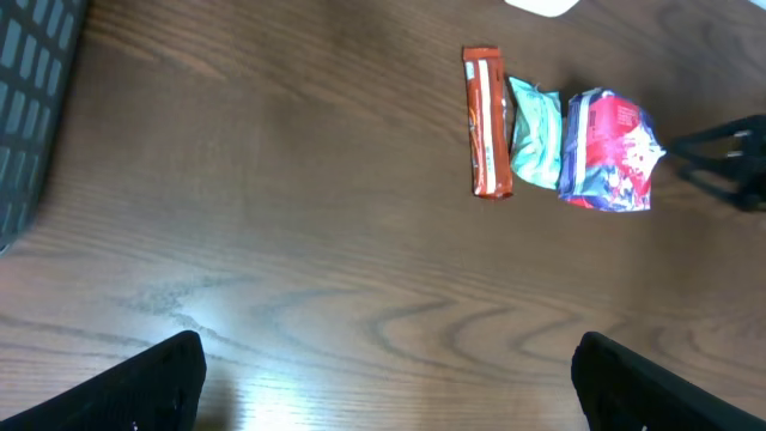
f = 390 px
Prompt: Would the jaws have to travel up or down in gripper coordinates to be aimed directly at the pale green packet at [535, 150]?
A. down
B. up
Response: A. down

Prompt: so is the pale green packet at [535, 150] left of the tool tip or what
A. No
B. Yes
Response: A. No

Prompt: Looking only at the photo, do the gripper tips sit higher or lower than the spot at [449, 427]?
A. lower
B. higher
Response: B. higher

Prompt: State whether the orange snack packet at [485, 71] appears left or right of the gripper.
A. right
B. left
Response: A. right

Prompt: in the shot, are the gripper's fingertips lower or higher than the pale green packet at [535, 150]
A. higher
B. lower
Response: B. lower

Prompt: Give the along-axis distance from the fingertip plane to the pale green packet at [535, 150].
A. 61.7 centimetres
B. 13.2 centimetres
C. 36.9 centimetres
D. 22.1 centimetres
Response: C. 36.9 centimetres

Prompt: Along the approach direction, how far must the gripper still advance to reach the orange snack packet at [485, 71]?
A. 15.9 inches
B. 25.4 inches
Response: A. 15.9 inches

